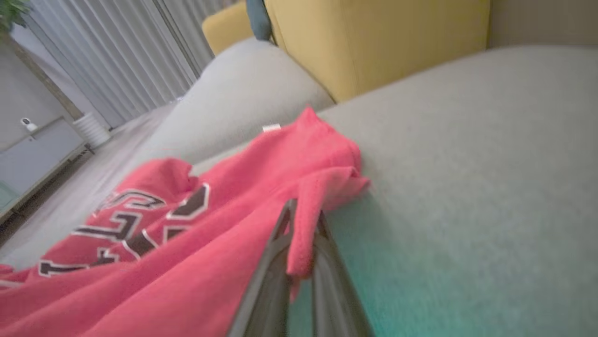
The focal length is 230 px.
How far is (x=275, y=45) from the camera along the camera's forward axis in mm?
1596

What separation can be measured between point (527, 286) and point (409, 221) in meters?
0.064

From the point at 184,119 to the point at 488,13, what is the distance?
0.725 m

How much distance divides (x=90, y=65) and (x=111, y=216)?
4143mm

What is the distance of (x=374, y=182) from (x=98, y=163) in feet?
9.384

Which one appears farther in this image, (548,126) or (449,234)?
(548,126)

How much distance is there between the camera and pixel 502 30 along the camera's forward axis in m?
0.412

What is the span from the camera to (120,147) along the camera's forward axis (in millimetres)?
2344

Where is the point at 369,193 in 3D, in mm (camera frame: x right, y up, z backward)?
(54, -5, -179)

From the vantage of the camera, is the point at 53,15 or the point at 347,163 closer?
the point at 347,163

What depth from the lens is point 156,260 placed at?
13.7 cm

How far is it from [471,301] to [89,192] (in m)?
2.217

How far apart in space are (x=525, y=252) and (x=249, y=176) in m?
0.197

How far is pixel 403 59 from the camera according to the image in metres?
0.429

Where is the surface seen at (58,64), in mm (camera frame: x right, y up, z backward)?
(-3132, 1590, -2804)

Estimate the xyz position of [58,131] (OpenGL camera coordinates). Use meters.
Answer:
(-2.430, 0.565, -2.210)

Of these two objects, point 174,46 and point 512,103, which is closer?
point 512,103

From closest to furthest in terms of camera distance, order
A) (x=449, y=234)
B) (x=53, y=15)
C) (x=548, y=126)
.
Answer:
1. (x=449, y=234)
2. (x=548, y=126)
3. (x=53, y=15)

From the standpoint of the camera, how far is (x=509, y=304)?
0.104 metres

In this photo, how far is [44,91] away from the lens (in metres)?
2.488

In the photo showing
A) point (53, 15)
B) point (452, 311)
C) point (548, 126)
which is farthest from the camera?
point (53, 15)

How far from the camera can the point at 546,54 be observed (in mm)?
271

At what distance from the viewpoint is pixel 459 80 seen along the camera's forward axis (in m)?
0.276
